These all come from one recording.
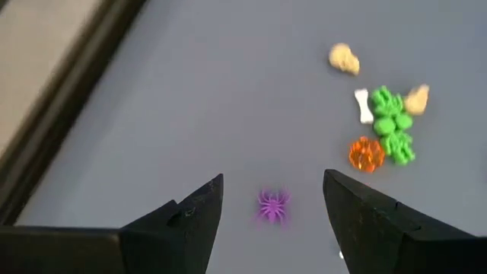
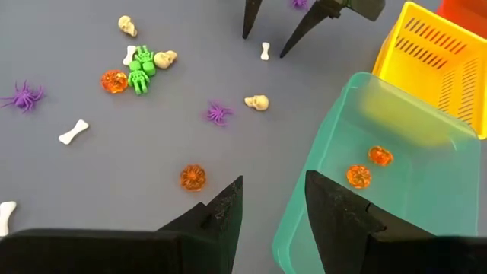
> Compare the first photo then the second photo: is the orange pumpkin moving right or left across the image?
left
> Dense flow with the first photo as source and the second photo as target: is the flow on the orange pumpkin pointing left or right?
left
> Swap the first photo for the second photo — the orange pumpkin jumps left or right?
left
